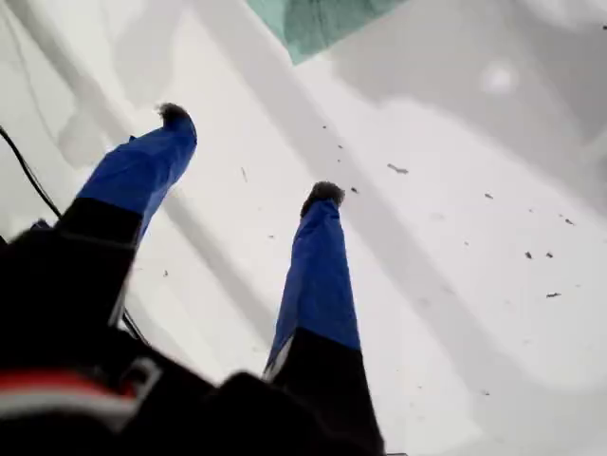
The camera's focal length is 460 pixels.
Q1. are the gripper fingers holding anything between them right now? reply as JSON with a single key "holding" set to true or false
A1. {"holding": false}

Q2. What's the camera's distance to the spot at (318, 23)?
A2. approx. 8.4in

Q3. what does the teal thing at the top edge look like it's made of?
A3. It looks like thin fabric.

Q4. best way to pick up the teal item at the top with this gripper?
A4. Move the open fingers over the corner that points into view, pinch it gently, then lift slowly.

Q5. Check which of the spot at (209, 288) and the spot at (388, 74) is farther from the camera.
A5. the spot at (209, 288)

